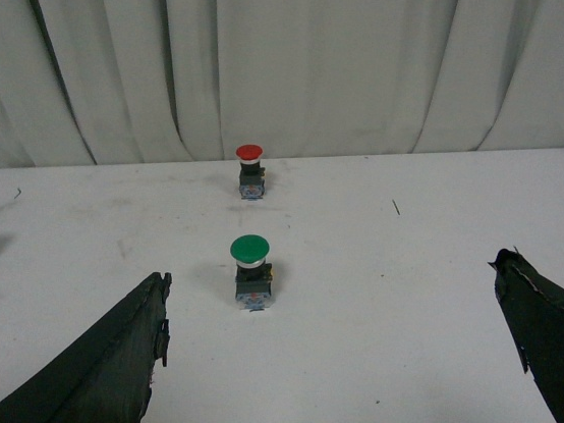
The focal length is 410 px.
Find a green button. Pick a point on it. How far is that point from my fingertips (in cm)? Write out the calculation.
Where the fingertips would meet: pixel (314, 274), depth ≈ 10.0 cm
Green button: pixel (248, 249), depth ≈ 40.4 cm
Forward = object depth − fingertip depth = 40.4 − 10.0 = 30.4 cm
Right of the fingertips ≈ -4.1 cm
Down from the fingertips ≈ 4.3 cm
Straight-line distance = √(forward² + right² + down²) = √(30.4² + (-4.1)² + 4.3²) = 31.0 cm
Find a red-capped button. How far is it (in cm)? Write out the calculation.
Location: (248, 152)
Edges: (236, 152), (262, 152)
Span in the image = 262 − 236 = 26 px
Actual span ≈ 3.6 cm
Depth = focal length × actual span / span in the image = 410 × 3.6 / 26 = 56.8 cm
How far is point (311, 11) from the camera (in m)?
0.576
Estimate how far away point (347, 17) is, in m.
0.581
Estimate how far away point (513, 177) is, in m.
0.646
